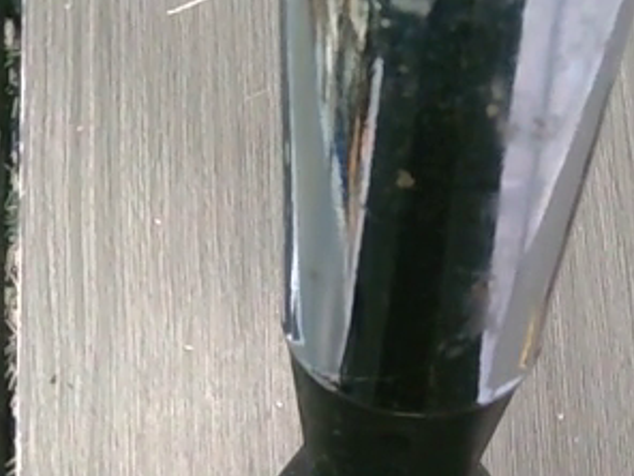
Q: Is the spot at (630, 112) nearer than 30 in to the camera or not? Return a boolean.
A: True
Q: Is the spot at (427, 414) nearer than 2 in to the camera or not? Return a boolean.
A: False
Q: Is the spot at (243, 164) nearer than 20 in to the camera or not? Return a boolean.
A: True
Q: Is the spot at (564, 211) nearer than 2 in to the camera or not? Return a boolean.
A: False
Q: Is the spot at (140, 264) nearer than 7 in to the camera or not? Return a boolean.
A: False
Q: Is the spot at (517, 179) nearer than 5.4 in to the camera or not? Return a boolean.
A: True
